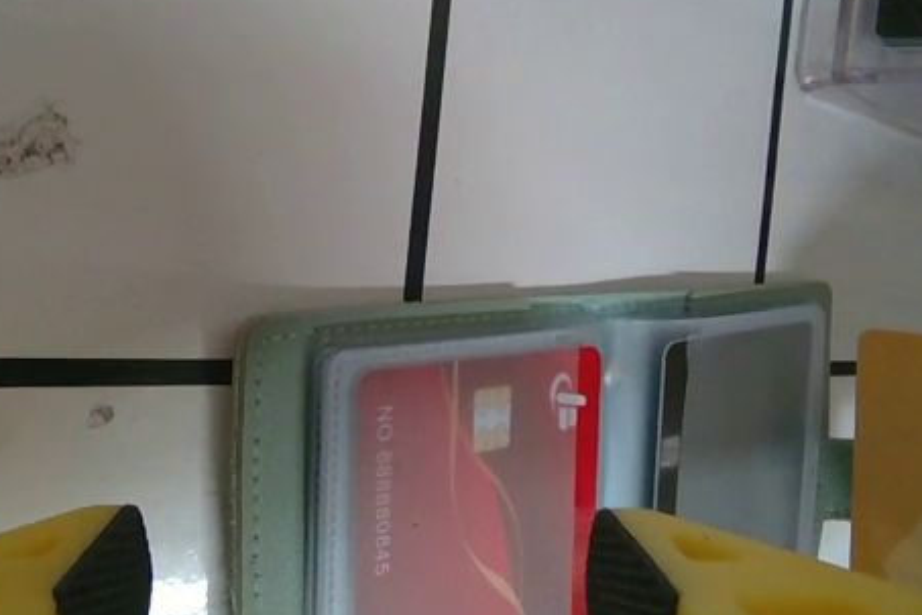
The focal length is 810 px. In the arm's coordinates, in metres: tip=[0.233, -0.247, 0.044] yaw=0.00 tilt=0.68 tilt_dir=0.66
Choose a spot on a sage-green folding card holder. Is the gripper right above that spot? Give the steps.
Sage-green folding card holder: at (281, 347)
Going straight down, the gripper lands at: (257, 471)
Error right in the image ≈ 0.006 m
Error up in the image ≈ 0.018 m
Image right, in the arm's axes = (cos(yaw), sin(yaw)) = (cos(0.00), sin(0.00)) = (1.000, 0.000)
Image up, in the arm's axes = (-sin(yaw), cos(yaw)) = (0.000, 1.000)
Move = error right × image right + error up × image up = 0.006 × (1.000, 0.000) + 0.018 × (0.000, 1.000) = (0.006, 0.018) m
Target = tip + move = (0.233, -0.247) + (0.006, 0.018) = (0.239, -0.229) m
Distance to move = √(0.006² + 0.018²) = 0.019 m
Lined up (within 0.02 m)? 0.019 < 0.02, so yes
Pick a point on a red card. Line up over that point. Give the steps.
Red card: at (475, 449)
Going straight down, the gripper lands at: (257, 471)
Error right in the image ≈ 0.038 m
Error up in the image ≈ -0.002 m
Image right, in the arm's axes = (cos(yaw), sin(yaw)) = (cos(0.00), sin(0.00)) = (1.000, 0.000)
Image up, in the arm's axes = (-sin(yaw), cos(yaw)) = (0.000, 1.000)
Move = error right × image right + error up × image up = 0.038 × (1.000, 0.000) + (-0.002) × (0.000, 1.000) = (0.038, -0.002) m
Target = tip + move = (0.233, -0.247) + (0.038, -0.002) = (0.271, -0.249) m
Distance to move = √(0.038² + (-0.002)²) = 0.038 m
Lined up to begin with (within 0.02 m)? 0.038 ≥ 0.02, so no
